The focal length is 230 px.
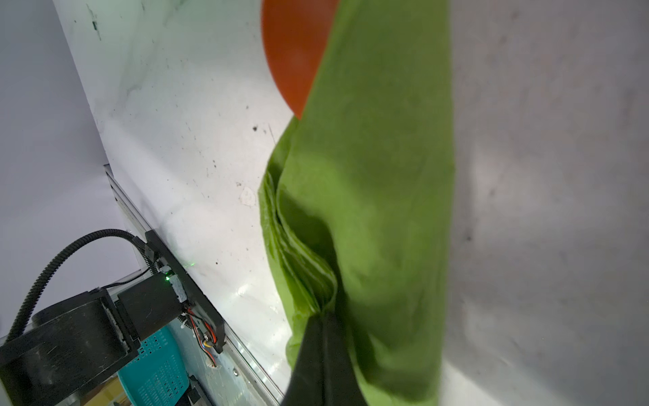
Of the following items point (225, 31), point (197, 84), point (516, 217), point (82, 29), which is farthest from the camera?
point (82, 29)

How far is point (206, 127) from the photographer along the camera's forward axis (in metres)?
0.140

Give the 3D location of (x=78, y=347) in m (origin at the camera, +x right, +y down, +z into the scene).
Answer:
(-0.228, 0.132, 0.213)

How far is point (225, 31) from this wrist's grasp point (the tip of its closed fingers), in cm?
12.7

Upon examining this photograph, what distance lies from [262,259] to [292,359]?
59mm

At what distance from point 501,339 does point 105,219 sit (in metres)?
0.689

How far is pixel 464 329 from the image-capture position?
76 mm

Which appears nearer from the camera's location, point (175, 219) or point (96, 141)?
point (175, 219)

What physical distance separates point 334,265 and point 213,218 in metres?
0.133

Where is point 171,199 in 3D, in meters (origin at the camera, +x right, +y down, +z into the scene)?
(-0.155, 0.003, 0.236)

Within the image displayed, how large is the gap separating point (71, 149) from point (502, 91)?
61.1 centimetres

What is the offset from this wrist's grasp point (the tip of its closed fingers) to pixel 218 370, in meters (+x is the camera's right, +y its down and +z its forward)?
(-0.158, 0.202, 0.258)

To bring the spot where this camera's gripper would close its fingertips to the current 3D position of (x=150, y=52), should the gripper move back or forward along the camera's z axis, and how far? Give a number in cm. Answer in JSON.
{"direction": "forward", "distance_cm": 6.4}

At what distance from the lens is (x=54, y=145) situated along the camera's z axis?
0.392 meters

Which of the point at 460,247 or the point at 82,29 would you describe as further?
the point at 82,29

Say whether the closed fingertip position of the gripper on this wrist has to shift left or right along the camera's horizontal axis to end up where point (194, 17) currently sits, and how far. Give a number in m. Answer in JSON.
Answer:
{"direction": "left", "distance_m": 0.062}

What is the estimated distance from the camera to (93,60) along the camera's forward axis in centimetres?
25.9

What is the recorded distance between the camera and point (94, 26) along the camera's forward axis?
0.713ft

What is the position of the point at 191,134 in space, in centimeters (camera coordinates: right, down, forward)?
(-8.9, -4.0, 15.6)

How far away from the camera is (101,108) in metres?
0.311

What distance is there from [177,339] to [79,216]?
1.054ft

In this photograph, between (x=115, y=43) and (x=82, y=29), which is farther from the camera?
(x=82, y=29)

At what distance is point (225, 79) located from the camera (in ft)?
0.369

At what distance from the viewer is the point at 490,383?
3.01 inches

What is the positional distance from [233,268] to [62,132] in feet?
1.492

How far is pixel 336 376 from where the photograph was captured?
0.063 metres

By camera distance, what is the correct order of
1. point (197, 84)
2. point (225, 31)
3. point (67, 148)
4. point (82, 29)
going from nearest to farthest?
1. point (225, 31)
2. point (197, 84)
3. point (82, 29)
4. point (67, 148)
